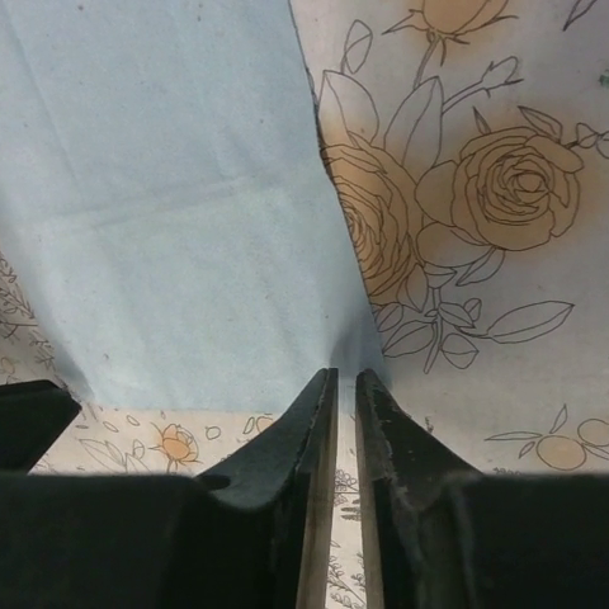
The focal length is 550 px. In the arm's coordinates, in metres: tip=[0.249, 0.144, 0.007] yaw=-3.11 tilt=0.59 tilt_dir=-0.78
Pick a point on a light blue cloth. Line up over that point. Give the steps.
Light blue cloth: pixel (124, 107)
Going straight down, the gripper lands at: (352, 370)
Gap right in the picture ≈ -0.067 m
Gap up in the picture ≈ 0.067 m
Picture right, in the arm's axes = (cos(yaw), sin(yaw)) = (cos(-3.11), sin(-3.11)) = (-1.000, -0.032)
Picture up, in the arm's axes = (-sin(yaw), cos(yaw)) = (0.032, -1.000)
Move = gap right · picture right + gap up · picture up = -0.067 · (-1.000, -0.032) + 0.067 · (0.032, -1.000) = (0.069, -0.065) m
New position = tip + move = (0.249, 0.144) + (0.069, -0.065) = (0.318, 0.079) m
Length of the move = √(0.069² + (-0.065)²) = 0.095 m
Lined up before moving (within 0.02 m)? 0.095 ≥ 0.02, so no
